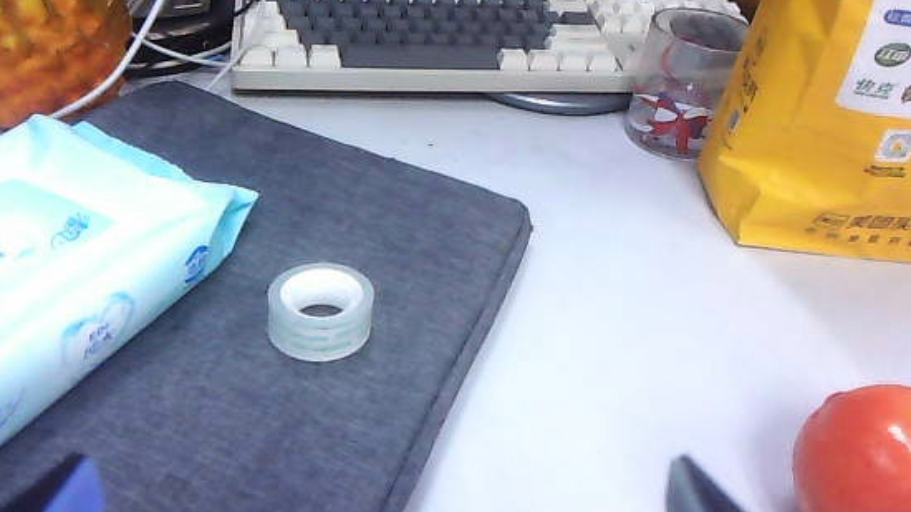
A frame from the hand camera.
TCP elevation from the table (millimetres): 192
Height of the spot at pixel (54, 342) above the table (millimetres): 55
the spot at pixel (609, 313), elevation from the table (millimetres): 0
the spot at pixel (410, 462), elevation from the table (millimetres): 21
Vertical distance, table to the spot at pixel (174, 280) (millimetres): 43
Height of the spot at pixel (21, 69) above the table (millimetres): 56
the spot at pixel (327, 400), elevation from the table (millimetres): 24
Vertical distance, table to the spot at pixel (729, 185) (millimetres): 30
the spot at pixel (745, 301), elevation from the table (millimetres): 0
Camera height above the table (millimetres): 277
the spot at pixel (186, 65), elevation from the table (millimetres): 16
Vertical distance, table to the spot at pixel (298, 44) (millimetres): 35
